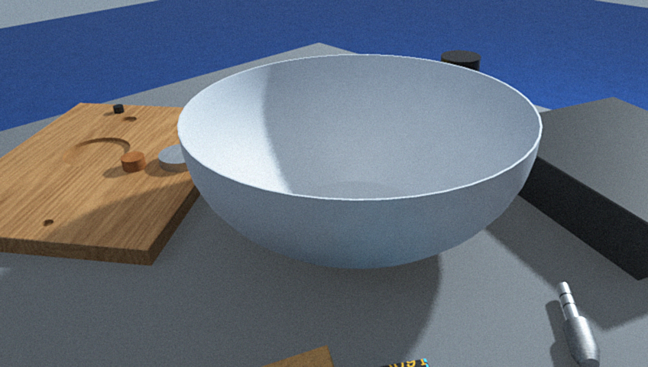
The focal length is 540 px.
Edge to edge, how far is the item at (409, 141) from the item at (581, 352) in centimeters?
Approximately 4.9 centimeters.
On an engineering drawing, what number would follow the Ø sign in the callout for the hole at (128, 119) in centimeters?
Approximately 1.5 centimeters.
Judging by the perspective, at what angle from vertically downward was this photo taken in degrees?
Approximately 60 degrees.
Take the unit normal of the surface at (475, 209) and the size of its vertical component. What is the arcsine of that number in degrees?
Approximately 10 degrees.
